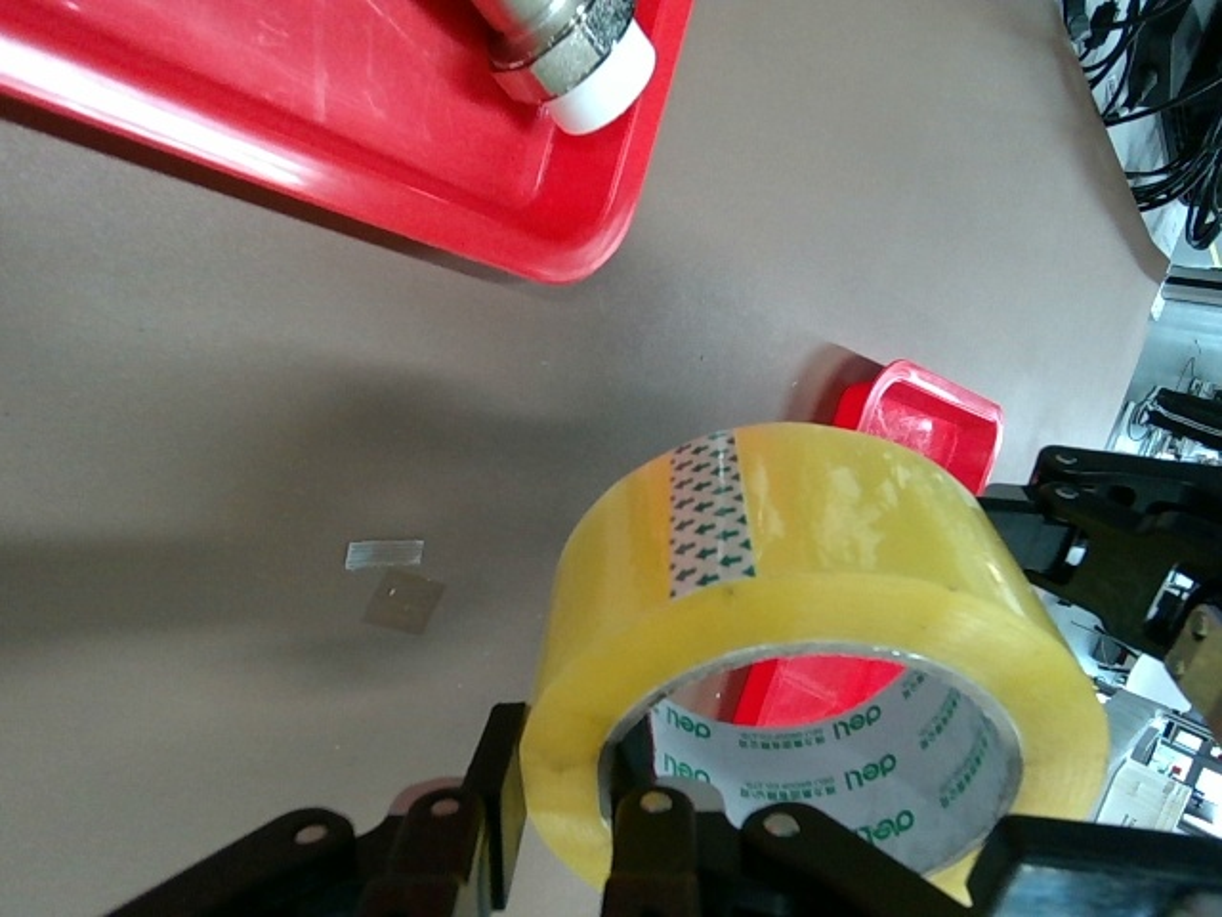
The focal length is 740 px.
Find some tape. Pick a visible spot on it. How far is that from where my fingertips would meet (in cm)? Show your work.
Where the fingertips would meet: pixel (570, 746), depth ≈ 16.4 cm
Tape: pixel (778, 539), depth ≈ 12.3 cm
Ahead = object depth - fingertip depth = 12.3 - 16.4 = -4.1 cm
Right of the fingertips ≈ 3.7 cm
Down from the fingertips ≈ -5.0 cm
Distance = sqrt(ahead^2 + right^2 + down^2) = sqrt((-4.1)^2 + 3.7^2 + (-5.0)^2) = 7.4 cm
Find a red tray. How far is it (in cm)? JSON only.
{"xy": [363, 109], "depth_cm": 22.8}
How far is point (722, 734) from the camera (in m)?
0.197
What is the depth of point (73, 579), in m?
0.214
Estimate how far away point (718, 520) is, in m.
0.131
